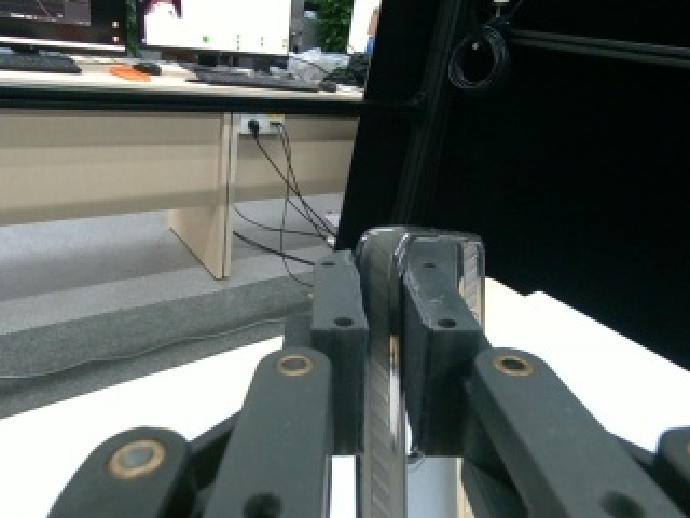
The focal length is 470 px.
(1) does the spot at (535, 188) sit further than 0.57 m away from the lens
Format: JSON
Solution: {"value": true}
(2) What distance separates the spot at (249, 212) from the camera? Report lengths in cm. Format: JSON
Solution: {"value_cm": 246.8}
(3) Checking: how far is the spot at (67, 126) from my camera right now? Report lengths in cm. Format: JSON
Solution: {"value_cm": 133.6}
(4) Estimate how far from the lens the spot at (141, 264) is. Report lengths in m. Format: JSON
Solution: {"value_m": 1.894}
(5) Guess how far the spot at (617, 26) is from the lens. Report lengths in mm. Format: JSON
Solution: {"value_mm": 1088}
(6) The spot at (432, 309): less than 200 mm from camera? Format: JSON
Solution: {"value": true}
